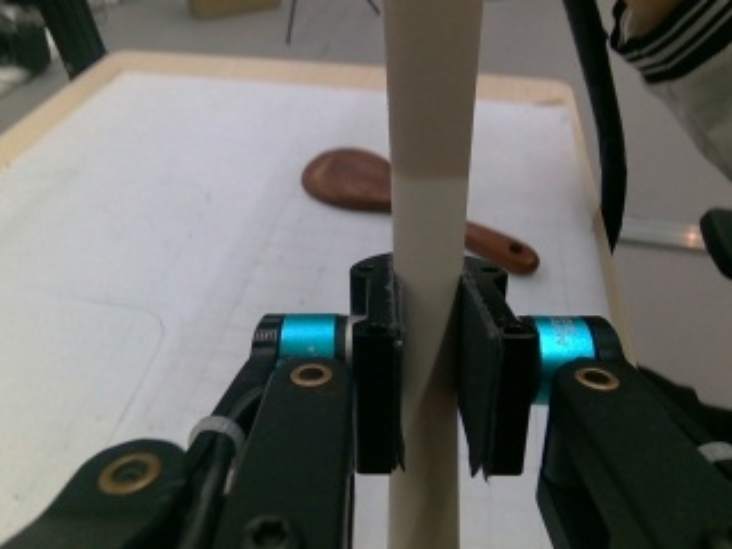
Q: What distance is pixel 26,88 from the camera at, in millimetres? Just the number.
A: 1956
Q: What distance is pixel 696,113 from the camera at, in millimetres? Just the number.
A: 300
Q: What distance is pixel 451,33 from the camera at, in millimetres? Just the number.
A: 70
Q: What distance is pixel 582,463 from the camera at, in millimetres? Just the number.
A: 60
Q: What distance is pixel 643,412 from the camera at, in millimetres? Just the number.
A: 62
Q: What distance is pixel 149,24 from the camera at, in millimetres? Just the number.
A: 2445
